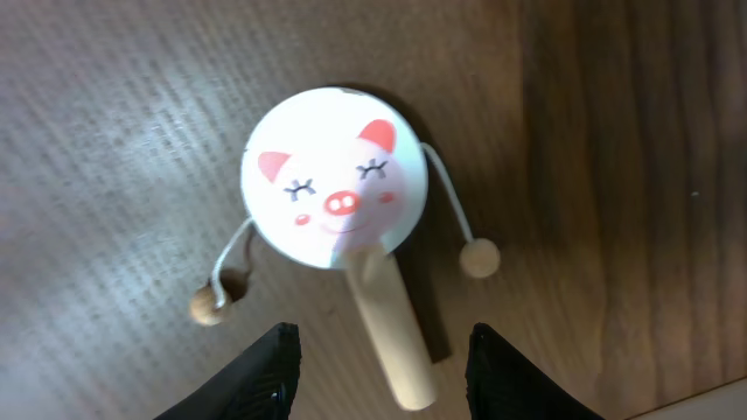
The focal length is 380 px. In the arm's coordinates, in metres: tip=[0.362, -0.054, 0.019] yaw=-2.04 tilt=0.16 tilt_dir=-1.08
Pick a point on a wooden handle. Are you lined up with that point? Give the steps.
Wooden handle: at (375, 278)
Where the gripper would land: (365, 293)
Error right in the image ≈ 0.003 m
Error up in the image ≈ 0.006 m
Image right, in the arm's axes = (cos(yaw), sin(yaw)) = (cos(-2.04), sin(-2.04)) = (-0.452, -0.892)
Image up, in the arm's axes = (-sin(yaw), cos(yaw)) = (0.892, -0.452)
Move = error right × image right + error up × image up = 0.003 × (-0.452, -0.892) + 0.006 × (0.892, -0.452) = (0.004, -0.005) m
Target = tip + move = (0.362, -0.054) + (0.004, -0.005) = (0.366, -0.059) m
Length of the move = √(0.004² + (-0.005)²) = 0.006 m
Lined up (within 0.02 m)? 0.006 < 0.02, so yes
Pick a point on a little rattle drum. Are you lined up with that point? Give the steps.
Little rattle drum: at (335, 170)
Where the gripper would land: (365, 293)
Error right in the image ≈ -0.009 m
Error up in the image ≈ 0.039 m
Image right, in the arm's axes = (cos(yaw), sin(yaw)) = (cos(-2.04), sin(-2.04)) = (-0.452, -0.892)
Image up, in the arm's axes = (-sin(yaw), cos(yaw)) = (0.892, -0.452)
Move = error right × image right + error up × image up = -0.009 × (-0.452, -0.892) + 0.039 × (0.892, -0.452) = (0.039, -0.010) m
Target = tip + move = (0.362, -0.054) + (0.039, -0.010) = (0.401, -0.064) m
Length of the move = √(0.039² + (-0.010)²) = 0.040 m
Lined up (within 0.02 m)? 0.040 ≥ 0.02, so no
